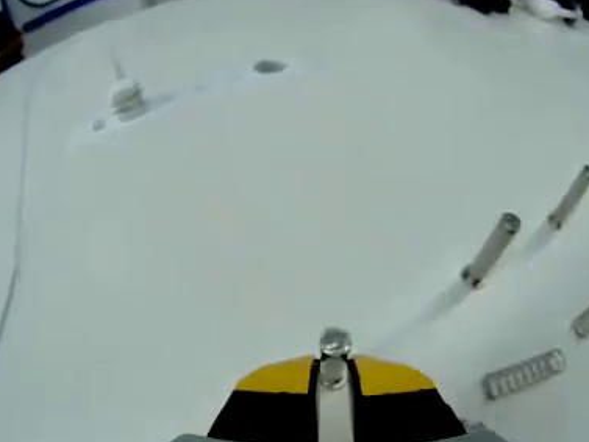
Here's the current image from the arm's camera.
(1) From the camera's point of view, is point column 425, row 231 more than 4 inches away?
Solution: yes
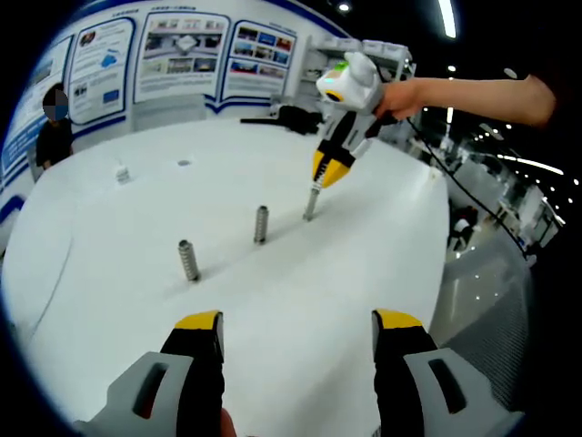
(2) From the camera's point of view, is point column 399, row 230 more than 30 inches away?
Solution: no
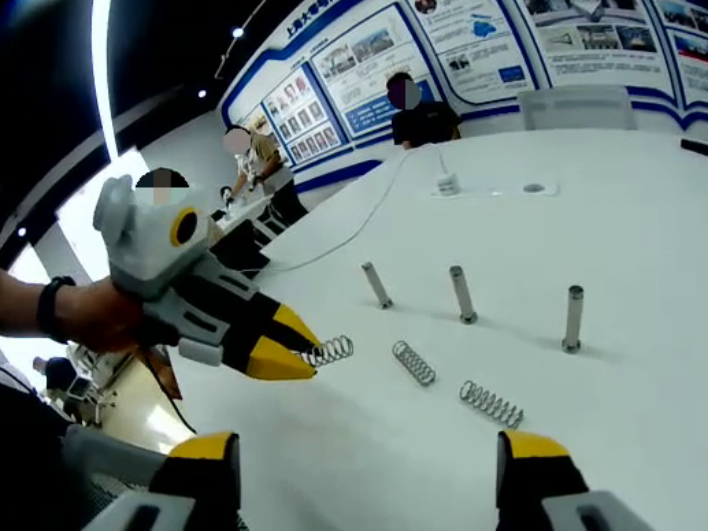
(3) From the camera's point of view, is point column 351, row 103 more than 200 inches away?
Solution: no
